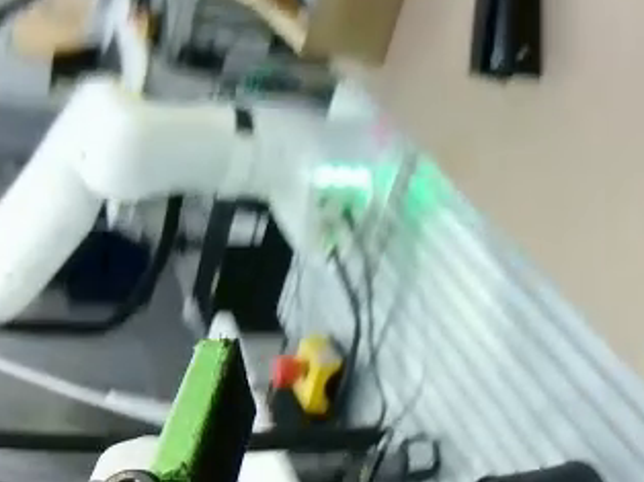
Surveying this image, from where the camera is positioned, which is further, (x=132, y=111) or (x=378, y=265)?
(x=378, y=265)

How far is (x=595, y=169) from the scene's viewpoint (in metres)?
0.447

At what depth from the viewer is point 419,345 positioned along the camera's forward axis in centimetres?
88.2

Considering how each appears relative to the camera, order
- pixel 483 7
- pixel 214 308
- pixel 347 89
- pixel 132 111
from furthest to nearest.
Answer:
pixel 214 308 → pixel 347 89 → pixel 132 111 → pixel 483 7

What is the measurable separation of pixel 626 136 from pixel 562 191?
0.066 m

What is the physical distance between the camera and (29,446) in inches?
24.86

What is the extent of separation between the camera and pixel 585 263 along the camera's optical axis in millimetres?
453

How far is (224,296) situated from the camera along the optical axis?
2.407m

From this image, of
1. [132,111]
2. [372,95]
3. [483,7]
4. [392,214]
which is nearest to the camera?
[483,7]

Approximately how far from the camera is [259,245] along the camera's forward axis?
2326mm

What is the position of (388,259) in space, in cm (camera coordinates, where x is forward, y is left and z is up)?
(95.6, -8.4, -2.4)

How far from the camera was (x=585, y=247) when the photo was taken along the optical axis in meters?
0.453

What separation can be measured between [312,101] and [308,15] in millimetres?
1911

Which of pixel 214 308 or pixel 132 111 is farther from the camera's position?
pixel 214 308

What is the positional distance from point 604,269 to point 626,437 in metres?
0.220

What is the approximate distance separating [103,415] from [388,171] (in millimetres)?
475

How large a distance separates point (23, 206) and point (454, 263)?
20.36 inches

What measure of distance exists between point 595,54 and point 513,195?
0.396ft

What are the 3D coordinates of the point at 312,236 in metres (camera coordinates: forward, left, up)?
(1.003, 0.013, 0.005)

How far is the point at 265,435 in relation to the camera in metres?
0.697

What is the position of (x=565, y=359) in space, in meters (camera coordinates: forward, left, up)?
(0.656, -0.219, -0.112)

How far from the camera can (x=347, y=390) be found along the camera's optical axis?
1024 millimetres

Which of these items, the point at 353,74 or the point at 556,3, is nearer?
the point at 556,3
